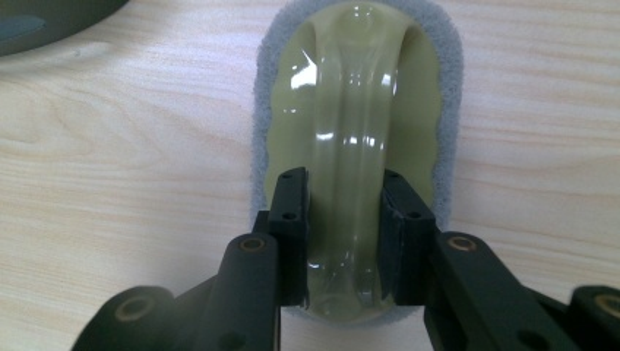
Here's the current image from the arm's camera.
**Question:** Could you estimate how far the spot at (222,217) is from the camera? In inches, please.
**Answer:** 6.2 inches

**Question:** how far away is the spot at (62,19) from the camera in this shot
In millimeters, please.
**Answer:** 141 millimeters

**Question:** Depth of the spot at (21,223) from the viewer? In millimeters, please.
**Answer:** 171 millimeters

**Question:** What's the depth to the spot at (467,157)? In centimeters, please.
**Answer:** 14.2 centimeters

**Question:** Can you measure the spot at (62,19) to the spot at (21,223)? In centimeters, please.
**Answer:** 11.0 centimeters

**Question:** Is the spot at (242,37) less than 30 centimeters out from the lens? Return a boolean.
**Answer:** True

